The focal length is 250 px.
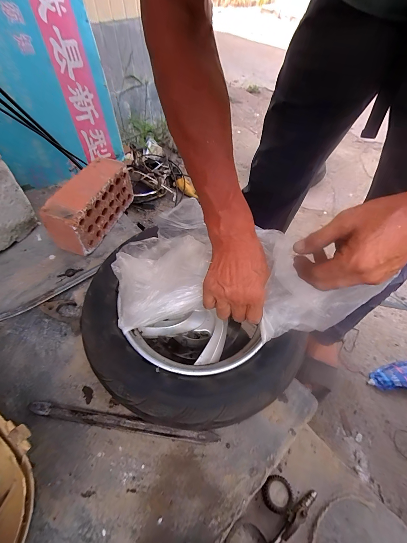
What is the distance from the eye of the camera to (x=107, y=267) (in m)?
0.449

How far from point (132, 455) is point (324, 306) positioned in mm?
360

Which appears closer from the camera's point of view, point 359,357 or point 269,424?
point 269,424

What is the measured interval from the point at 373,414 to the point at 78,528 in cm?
80.4

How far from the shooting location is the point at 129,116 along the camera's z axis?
1.408 meters

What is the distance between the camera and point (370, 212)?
10.18 inches

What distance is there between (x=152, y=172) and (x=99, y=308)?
1.081 m

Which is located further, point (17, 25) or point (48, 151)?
point (48, 151)

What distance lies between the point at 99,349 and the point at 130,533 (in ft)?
0.771

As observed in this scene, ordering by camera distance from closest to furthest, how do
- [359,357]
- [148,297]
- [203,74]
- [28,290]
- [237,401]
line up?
[203,74], [237,401], [148,297], [28,290], [359,357]

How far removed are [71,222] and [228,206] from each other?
34.7 cm

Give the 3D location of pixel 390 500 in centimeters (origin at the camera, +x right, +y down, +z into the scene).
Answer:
(48.0, 58.9, 63.9)

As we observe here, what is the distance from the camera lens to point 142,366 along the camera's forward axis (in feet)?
1.158

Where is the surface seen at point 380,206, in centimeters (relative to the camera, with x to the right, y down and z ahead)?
(18.1, -6.7, 25.5)

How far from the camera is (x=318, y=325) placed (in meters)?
0.392

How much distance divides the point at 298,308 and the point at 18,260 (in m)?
0.603

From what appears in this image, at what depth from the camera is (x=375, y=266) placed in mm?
254

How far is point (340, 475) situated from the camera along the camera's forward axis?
1.525 ft

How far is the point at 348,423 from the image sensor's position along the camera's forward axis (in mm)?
732

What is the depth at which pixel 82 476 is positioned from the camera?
34.9 centimetres

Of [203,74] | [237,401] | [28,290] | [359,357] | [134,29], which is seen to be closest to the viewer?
[203,74]

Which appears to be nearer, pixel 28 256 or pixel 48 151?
pixel 28 256

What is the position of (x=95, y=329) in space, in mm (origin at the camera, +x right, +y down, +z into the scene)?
(-169, 91, 389)
